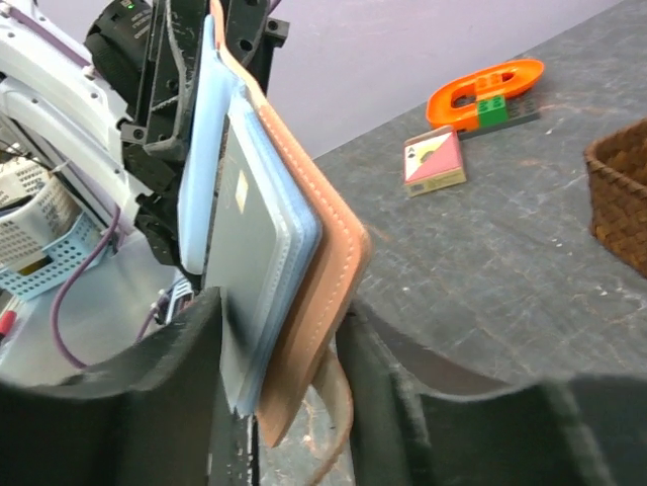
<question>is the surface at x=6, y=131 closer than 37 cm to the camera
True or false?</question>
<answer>false</answer>
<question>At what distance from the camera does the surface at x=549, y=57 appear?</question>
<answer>about 63.9 cm</answer>
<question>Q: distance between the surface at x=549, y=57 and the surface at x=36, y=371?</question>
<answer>about 85.3 cm</answer>
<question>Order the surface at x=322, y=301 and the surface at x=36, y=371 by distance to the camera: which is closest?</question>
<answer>the surface at x=322, y=301</answer>
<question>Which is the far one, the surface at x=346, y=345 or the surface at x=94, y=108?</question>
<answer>the surface at x=94, y=108</answer>
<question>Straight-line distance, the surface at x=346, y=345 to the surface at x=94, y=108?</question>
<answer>about 36.7 cm</answer>
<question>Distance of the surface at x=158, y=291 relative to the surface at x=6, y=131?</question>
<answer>about 39.4 cm</answer>
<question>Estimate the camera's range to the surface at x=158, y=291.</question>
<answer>about 61.4 cm</answer>
